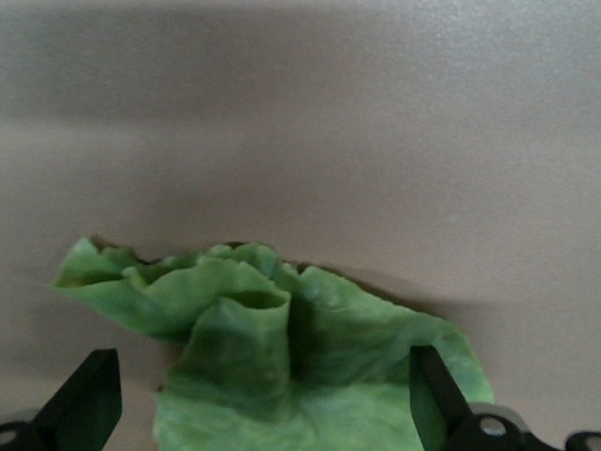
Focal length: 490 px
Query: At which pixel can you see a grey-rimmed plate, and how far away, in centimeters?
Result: The camera can't see the grey-rimmed plate from here.
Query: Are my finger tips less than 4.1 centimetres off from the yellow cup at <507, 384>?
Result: I can't see the yellow cup here.
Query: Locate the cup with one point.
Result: I don't see the cup anywhere in the frame.
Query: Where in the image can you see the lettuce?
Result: <283, 379>
